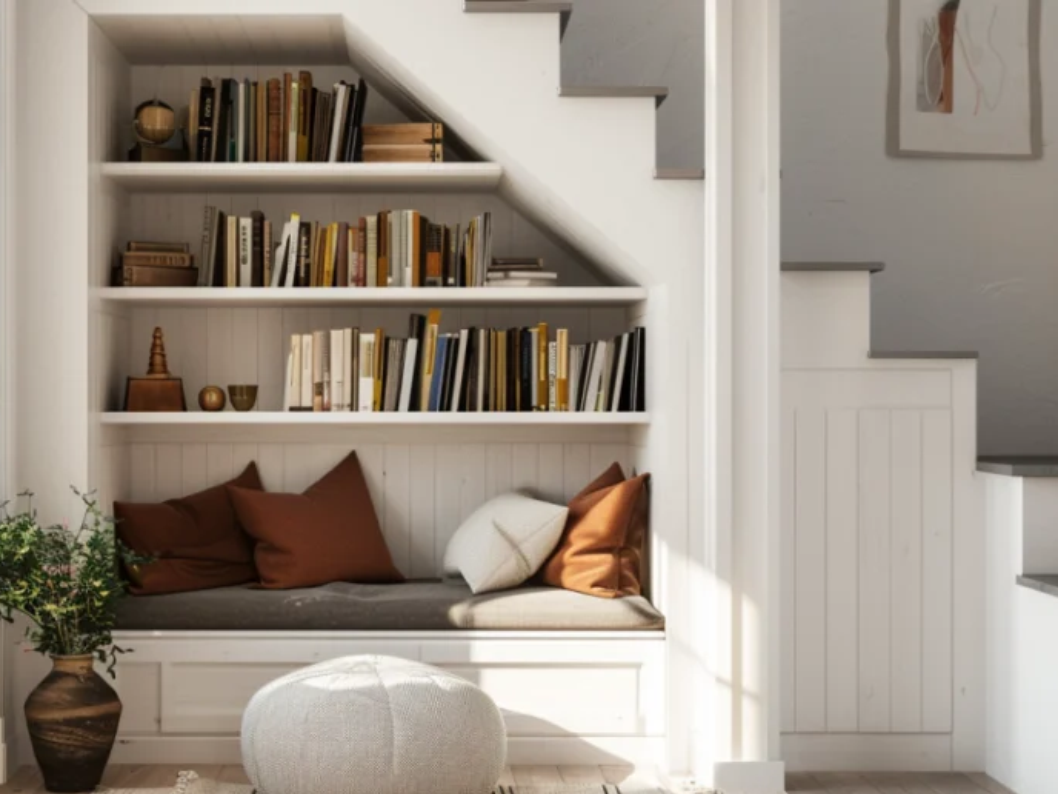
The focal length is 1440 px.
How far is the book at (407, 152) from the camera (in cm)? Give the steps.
Edges: (361, 152), (443, 152)
True size ≈ 23.5 cm
Size in pixels = 443 - 361 = 82 px
Distance = focal length * true size / size in pixels = 1440 * 23.5 / 82 = 412.7 cm
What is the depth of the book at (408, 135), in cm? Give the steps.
Edges: (362, 135), (443, 132)
True size ≈ 23.6 cm
Size in pixels = sqrt((443 - 362)^2 + (135 - 132)^2) = 81 px
Distance = focal length * true size / size in pixels = 1440 * 23.6 / 81 = 419.6 cm
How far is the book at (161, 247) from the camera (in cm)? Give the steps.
Edges: (125, 246), (189, 248)
True size ≈ 18.9 cm
Size in pixels = sqrt((189 - 125)^2 + (248 - 246)^2) = 64 px
Distance = focal length * true size / size in pixels = 1440 * 18.9 / 64 = 425.2 cm
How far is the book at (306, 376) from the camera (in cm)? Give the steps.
Edges: (307, 333), (306, 410)
True size ≈ 22.5 cm
Size in pixels = sqrt((307 - 306)^2 + (410 - 333)^2) = 77 px
Distance = focal length * true size / size in pixels = 1440 * 22.5 / 77 = 420.8 cm
